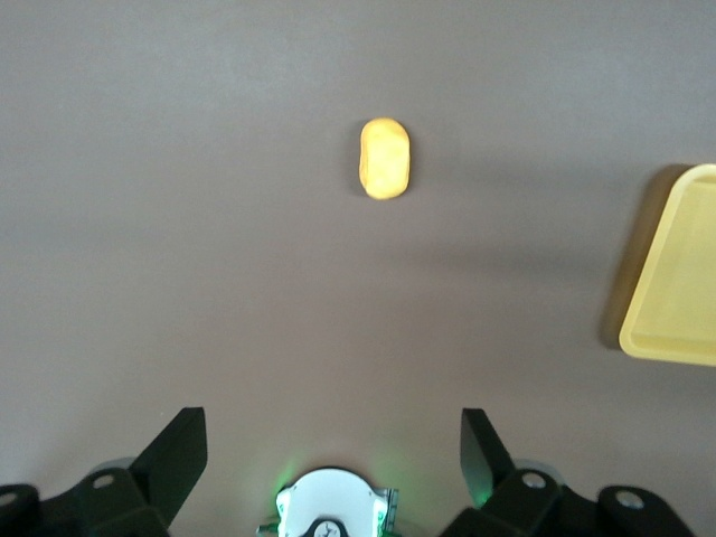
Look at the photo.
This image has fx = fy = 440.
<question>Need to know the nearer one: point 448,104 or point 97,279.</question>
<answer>Point 448,104</answer>
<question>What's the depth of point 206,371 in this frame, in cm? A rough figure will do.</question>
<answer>66 centimeters</answer>
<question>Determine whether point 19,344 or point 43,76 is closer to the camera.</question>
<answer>Point 43,76</answer>
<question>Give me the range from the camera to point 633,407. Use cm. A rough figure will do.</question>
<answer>64 centimeters</answer>
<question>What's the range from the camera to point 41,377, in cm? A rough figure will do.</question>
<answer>69 centimeters</answer>
